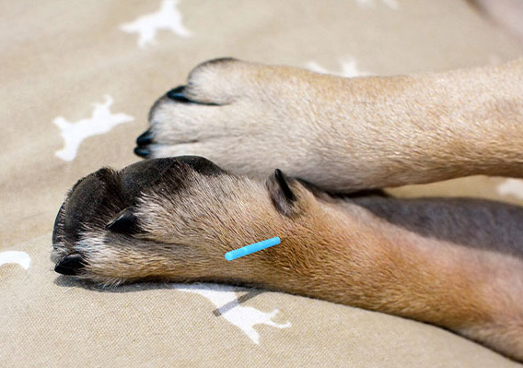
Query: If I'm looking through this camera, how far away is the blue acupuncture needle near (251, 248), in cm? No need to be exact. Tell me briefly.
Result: The camera sees the blue acupuncture needle near (251, 248) at a depth of 30 cm.
